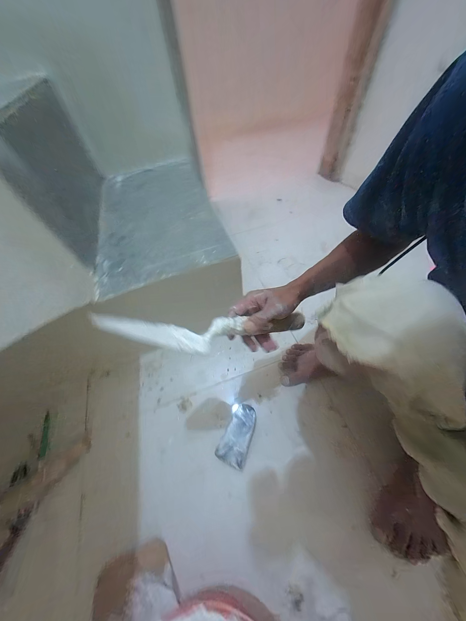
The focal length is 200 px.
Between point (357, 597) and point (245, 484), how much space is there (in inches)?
9.19

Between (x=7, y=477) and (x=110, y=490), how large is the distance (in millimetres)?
238

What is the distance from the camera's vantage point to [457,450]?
0.222 metres

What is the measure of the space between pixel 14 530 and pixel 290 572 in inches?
21.58

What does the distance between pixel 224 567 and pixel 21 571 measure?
39.1 centimetres

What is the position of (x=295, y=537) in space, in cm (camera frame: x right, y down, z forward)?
(12.0, 43.9, 38.9)

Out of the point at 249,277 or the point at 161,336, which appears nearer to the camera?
the point at 161,336

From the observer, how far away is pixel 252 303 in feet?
1.073

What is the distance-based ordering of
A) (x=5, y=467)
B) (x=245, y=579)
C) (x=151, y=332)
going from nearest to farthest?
(x=151, y=332), (x=245, y=579), (x=5, y=467)

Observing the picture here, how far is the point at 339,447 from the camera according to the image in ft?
1.489

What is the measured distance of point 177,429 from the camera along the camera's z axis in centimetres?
49.2

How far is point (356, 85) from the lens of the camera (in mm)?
878

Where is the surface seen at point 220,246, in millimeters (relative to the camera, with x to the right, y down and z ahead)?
(-29, -151, 475)

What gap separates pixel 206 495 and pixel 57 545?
11.92 inches

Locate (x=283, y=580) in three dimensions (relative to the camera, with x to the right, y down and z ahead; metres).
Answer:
(0.089, 0.477, 0.356)

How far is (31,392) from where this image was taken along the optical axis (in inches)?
20.65

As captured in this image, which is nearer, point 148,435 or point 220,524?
point 220,524

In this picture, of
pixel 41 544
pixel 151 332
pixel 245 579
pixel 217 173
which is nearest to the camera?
pixel 151 332

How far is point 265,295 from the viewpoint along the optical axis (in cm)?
32.4

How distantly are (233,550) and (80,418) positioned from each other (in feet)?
1.490

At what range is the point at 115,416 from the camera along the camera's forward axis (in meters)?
0.511

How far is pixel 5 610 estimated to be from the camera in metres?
0.361

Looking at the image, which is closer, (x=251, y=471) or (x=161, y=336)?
(x=161, y=336)
